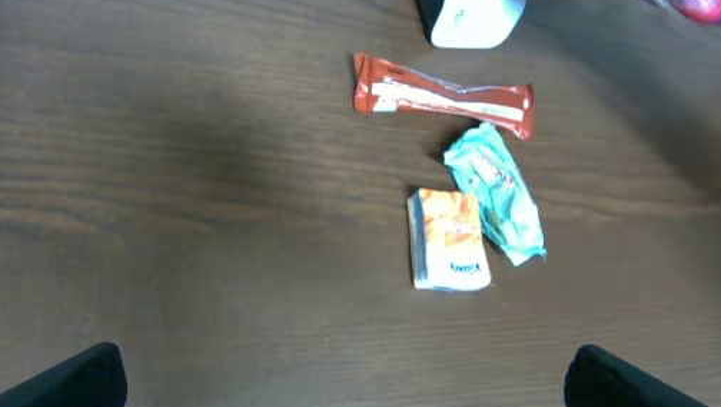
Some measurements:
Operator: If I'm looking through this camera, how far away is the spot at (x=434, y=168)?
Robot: Maybe 15.8in.
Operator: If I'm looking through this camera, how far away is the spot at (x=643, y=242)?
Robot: Maybe 17.5in.
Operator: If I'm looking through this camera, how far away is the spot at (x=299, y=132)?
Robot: Maybe 14.7in.
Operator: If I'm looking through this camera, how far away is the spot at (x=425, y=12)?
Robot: Maybe 17.8in.
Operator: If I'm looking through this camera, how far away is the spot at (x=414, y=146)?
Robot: Maybe 15.9in.
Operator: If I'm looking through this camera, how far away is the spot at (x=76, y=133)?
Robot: Maybe 12.4in.
